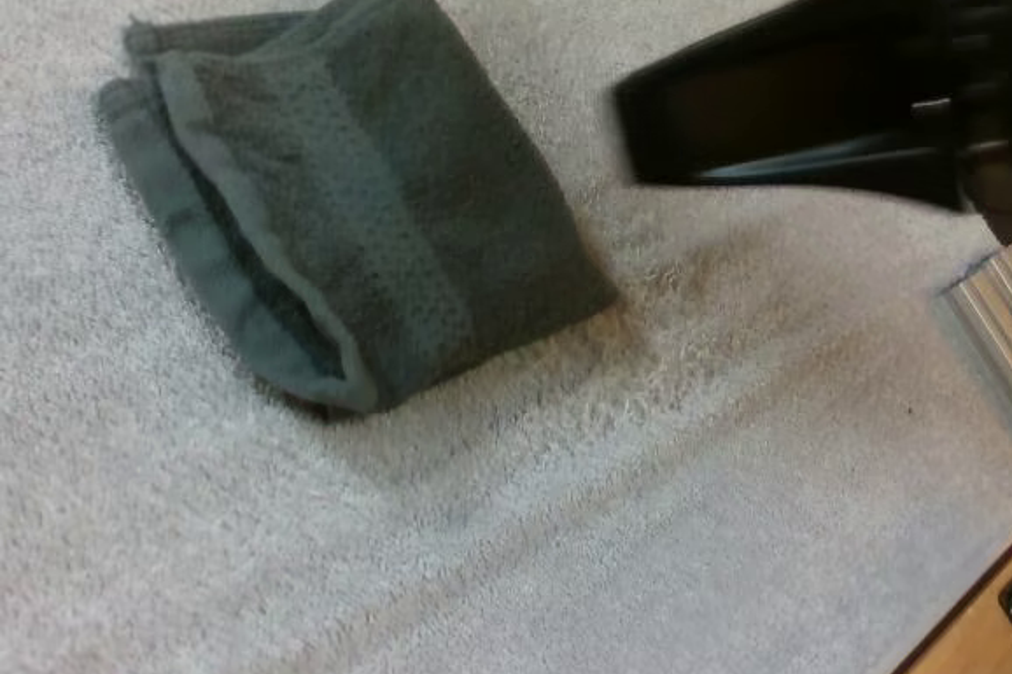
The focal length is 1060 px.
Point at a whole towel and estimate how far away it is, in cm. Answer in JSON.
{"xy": [356, 205], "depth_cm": 35.8}
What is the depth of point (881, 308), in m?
0.53
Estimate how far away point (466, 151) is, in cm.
38.1
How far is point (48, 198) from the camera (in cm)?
31.5
